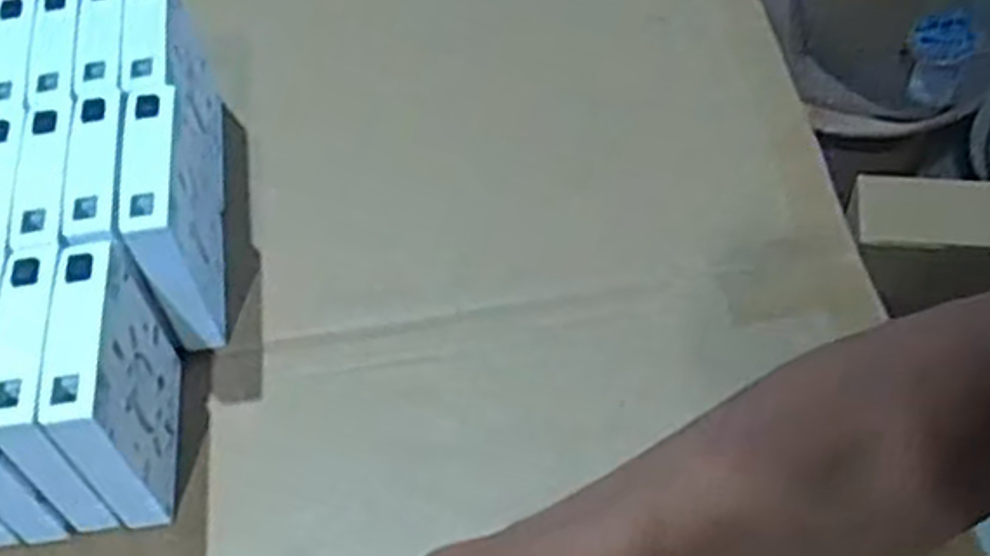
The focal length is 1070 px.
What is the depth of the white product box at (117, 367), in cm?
43.7
